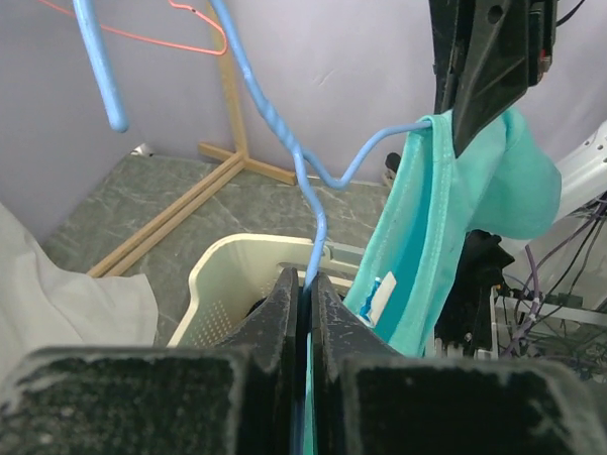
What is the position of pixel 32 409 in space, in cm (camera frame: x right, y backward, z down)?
(-2.2, -3.1, 1.4)

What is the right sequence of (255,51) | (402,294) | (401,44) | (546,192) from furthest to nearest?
(255,51), (401,44), (546,192), (402,294)

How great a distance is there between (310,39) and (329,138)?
0.671ft

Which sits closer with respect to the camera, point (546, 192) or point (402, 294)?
point (402, 294)

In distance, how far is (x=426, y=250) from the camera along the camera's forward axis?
0.238 metres

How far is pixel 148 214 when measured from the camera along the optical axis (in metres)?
0.805

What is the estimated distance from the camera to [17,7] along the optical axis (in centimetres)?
64.9

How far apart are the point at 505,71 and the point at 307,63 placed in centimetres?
54.3

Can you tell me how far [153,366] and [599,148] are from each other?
56.2 cm

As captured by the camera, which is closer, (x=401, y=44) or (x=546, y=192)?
(x=546, y=192)

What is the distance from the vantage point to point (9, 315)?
54.5 cm

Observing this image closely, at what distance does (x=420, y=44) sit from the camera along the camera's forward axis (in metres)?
0.652

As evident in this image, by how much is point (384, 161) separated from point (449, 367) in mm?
825

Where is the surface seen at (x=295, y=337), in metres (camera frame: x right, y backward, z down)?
(-0.002, -0.085, 0.024)

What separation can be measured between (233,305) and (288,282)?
0.431 meters

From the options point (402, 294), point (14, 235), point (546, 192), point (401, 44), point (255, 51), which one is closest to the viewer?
point (402, 294)

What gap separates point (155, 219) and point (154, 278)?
114 mm

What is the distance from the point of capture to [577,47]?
1.955 ft

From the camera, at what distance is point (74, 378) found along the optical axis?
3.3 centimetres

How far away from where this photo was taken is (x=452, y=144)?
23.6 centimetres

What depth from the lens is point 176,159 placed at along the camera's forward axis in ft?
3.048

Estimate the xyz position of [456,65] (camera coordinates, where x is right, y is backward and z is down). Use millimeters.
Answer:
(91, -233, -97)

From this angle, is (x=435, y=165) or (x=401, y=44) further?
(x=401, y=44)
